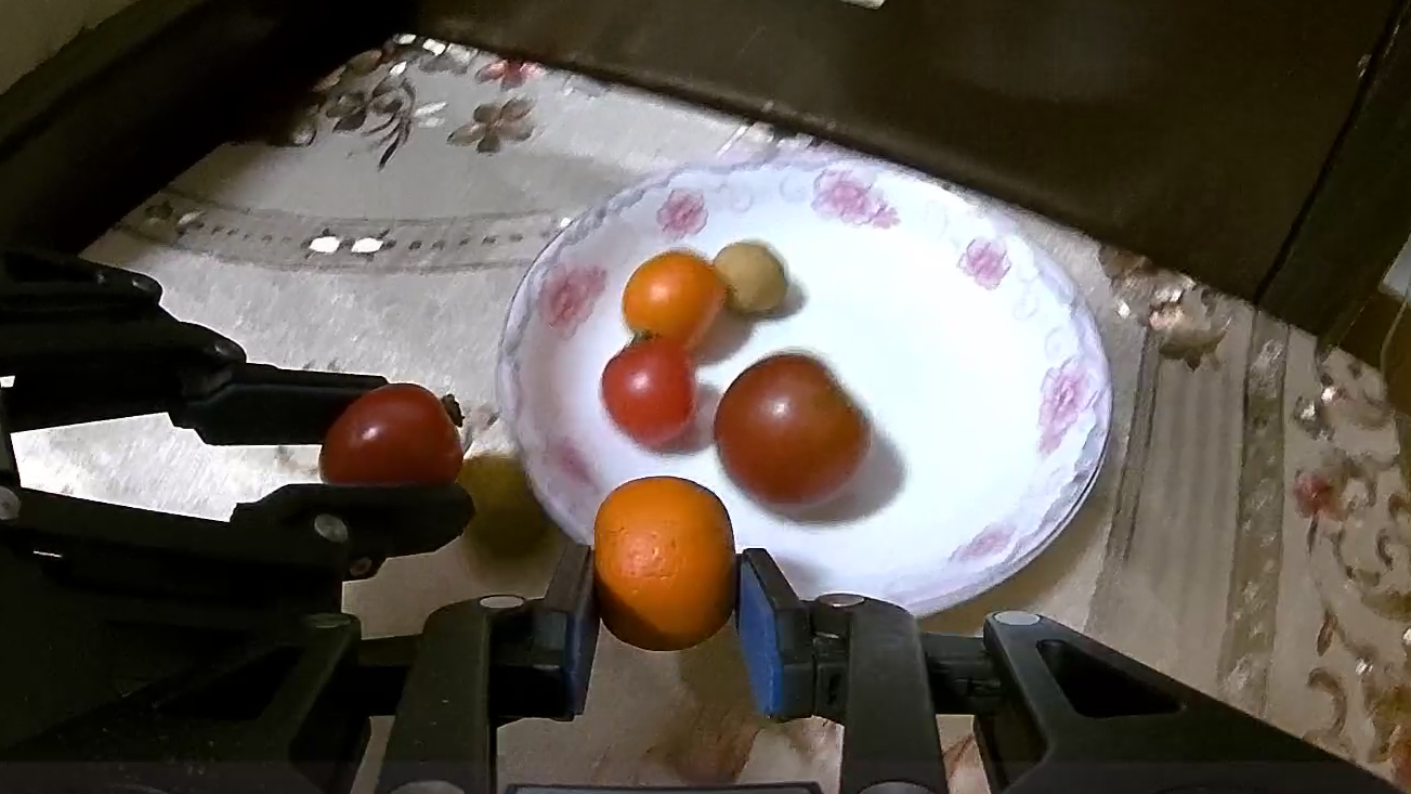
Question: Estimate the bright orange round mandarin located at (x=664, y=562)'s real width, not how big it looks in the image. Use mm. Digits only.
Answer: 23

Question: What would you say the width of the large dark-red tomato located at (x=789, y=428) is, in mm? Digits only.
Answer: 37

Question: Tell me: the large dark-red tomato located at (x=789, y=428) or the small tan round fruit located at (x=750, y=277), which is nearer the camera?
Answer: large dark-red tomato

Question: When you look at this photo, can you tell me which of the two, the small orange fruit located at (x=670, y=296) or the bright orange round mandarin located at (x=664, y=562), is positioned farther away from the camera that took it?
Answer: small orange fruit

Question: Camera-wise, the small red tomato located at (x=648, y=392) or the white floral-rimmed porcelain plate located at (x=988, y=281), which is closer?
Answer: small red tomato

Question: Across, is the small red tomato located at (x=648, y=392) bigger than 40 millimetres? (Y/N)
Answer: N

